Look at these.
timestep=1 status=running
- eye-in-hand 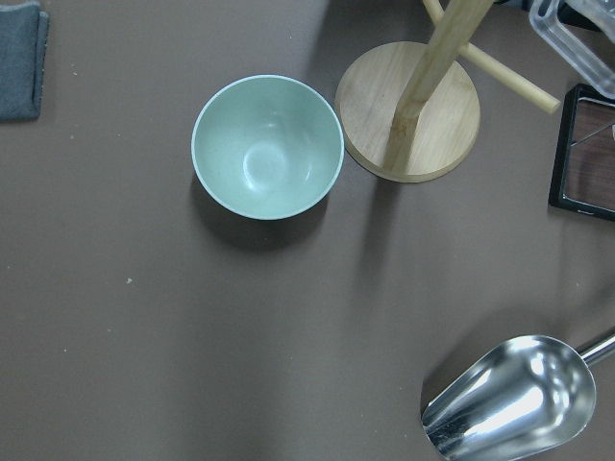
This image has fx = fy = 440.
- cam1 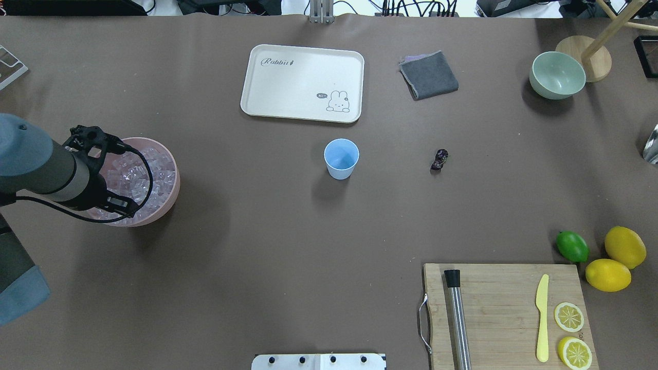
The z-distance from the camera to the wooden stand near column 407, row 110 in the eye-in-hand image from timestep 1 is 16.9 inches.
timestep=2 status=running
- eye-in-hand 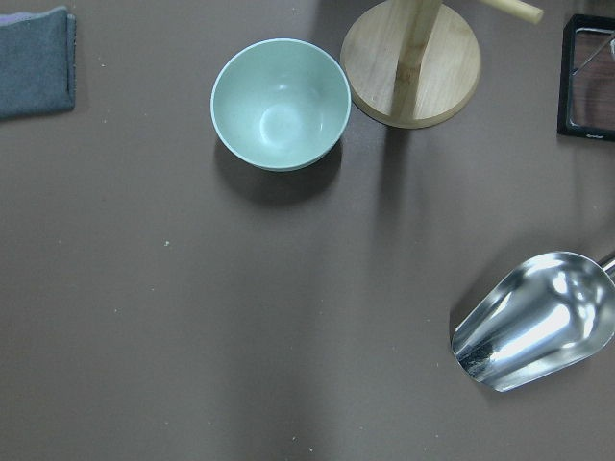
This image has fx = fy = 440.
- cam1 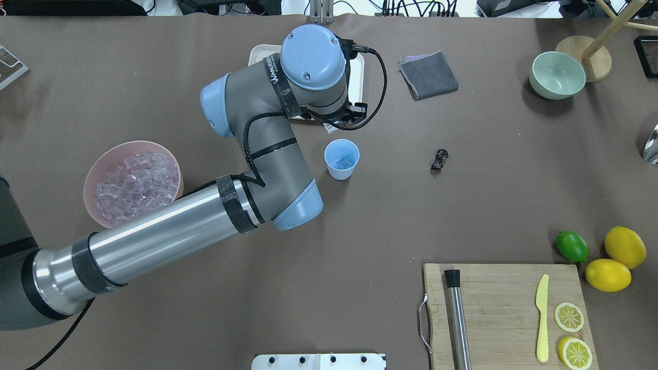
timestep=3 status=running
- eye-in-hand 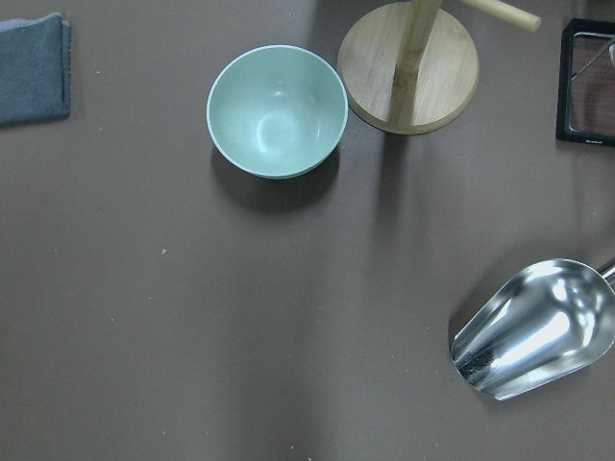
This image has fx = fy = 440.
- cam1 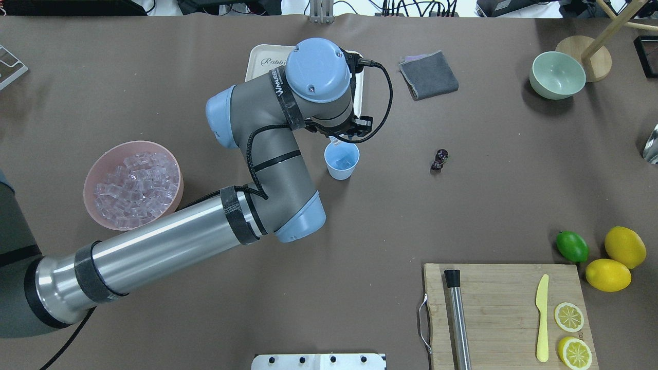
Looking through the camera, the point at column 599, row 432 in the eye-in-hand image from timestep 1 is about 16.3 inches away.
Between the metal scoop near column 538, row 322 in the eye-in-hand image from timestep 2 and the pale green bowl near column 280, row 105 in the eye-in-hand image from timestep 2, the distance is 13.1 inches.
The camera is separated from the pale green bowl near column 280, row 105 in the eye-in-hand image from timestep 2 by 18.6 inches.
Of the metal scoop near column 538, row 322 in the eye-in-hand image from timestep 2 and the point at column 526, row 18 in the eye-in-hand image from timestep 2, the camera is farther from the metal scoop near column 538, row 322 in the eye-in-hand image from timestep 2.
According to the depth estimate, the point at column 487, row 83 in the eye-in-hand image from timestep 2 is 18.7 inches from the camera.
